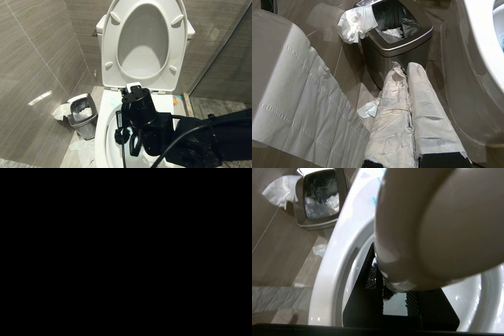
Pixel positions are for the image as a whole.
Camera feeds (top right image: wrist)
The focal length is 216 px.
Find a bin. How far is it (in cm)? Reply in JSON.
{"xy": [401, 44], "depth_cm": 58.9}
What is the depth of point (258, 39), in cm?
17.4
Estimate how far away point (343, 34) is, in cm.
59.0
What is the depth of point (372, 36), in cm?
60.3
